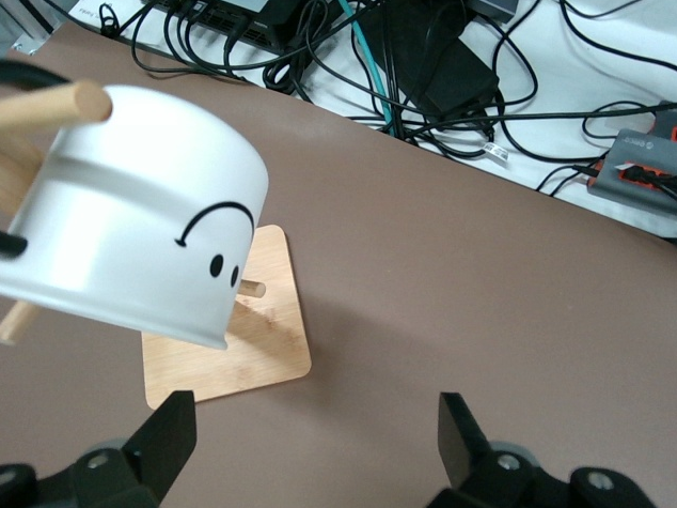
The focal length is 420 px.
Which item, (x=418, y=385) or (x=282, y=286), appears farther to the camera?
(x=282, y=286)

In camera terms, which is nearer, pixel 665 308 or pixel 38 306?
pixel 38 306

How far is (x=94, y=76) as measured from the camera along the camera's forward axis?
549 millimetres

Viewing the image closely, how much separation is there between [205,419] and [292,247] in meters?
0.188

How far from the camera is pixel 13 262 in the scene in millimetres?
135

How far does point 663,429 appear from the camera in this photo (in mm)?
358

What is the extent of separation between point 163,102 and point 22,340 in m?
0.410

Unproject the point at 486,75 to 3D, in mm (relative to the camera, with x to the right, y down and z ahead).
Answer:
(170, -205, 473)

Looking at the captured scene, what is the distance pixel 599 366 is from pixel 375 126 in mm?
349

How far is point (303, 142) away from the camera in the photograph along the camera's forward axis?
1.595 ft

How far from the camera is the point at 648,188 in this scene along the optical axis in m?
0.416

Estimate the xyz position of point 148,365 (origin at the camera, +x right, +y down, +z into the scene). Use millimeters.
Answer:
(-186, 109, 404)

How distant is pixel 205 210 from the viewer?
155 millimetres

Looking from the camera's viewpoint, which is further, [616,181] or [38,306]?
[616,181]

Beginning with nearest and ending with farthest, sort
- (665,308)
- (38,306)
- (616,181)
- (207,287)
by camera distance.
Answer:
(207,287) < (38,306) < (665,308) < (616,181)

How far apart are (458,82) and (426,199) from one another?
0.477 feet

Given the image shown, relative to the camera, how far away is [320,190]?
0.463m

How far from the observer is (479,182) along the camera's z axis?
45.3cm

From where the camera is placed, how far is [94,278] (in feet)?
0.439

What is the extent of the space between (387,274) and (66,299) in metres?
0.324

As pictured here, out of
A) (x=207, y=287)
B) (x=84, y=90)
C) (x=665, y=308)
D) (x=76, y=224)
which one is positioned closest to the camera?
(x=84, y=90)

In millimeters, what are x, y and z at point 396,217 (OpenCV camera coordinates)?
(63, -39, 446)

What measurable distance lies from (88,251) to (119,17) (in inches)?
24.66
